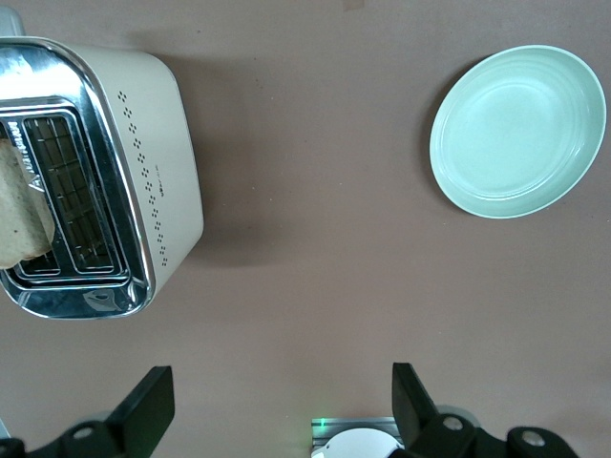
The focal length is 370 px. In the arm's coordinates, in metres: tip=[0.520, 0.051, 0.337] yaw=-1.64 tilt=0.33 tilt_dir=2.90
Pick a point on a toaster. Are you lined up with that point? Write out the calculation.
Toaster: pixel (92, 114)
Where the gripper would land: (315, 173)
Gap right in the image ≈ -0.167 m
Gap up in the image ≈ 0.096 m
Image right, in the arm's axes = (cos(yaw), sin(yaw)) = (cos(-1.64), sin(-1.64)) = (-0.069, -0.998)
Image up, in the arm's axes = (-sin(yaw), cos(yaw)) = (0.998, -0.069)
Move = gap right × image right + gap up × image up = -0.167 × (-0.069, -0.998) + 0.096 × (0.998, -0.069) = (0.107, 0.160) m
Target = tip + move = (0.520, 0.051) + (0.107, 0.160) = (0.627, 0.211) m
Distance to move = √(0.107² + 0.160²) = 0.192 m
Lined up (within 0.02 m)? 0.192 ≥ 0.02, so no
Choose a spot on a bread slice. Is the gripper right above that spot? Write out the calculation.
Bread slice: pixel (26, 219)
Where the gripper would land: (315, 173)
Gap right in the image ≈ -0.248 m
Gap up in the image ≈ 0.008 m (measured in the arm's xy plane; from this camera angle, the point appears below the landing spot)
Image right, in the arm's axes = (cos(yaw), sin(yaw)) = (cos(-1.64), sin(-1.64)) = (-0.069, -0.998)
Image up, in the arm's axes = (-sin(yaw), cos(yaw)) = (0.998, -0.069)
Move = gap right × image right + gap up × image up = -0.248 × (-0.069, -0.998) + 0.008 × (0.998, -0.069) = (0.025, 0.247) m
Target = tip + move = (0.520, 0.051) + (0.025, 0.247) = (0.545, 0.298) m
Distance to move = √(0.025² + 0.247²) = 0.248 m
Lined up (within 0.02 m)? 0.248 ≥ 0.02, so no
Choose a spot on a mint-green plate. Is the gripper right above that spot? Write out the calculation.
Mint-green plate: pixel (516, 135)
Where the gripper would land: (315, 173)
Gap right in the image ≈ 0.246 m
Gap up in the image ≈ 0.048 m
Image right, in the arm's axes = (cos(yaw), sin(yaw)) = (cos(-1.64), sin(-1.64)) = (-0.069, -0.998)
Image up, in the arm's axes = (-sin(yaw), cos(yaw)) = (0.998, -0.069)
Move = gap right × image right + gap up × image up = 0.246 × (-0.069, -0.998) + 0.048 × (0.998, -0.069) = (0.031, -0.249) m
Target = tip + move = (0.520, 0.051) + (0.031, -0.249) = (0.551, -0.198) m
Distance to move = √(0.031² + (-0.249)²) = 0.251 m
Lined up (within 0.02 m)? 0.251 ≥ 0.02, so no
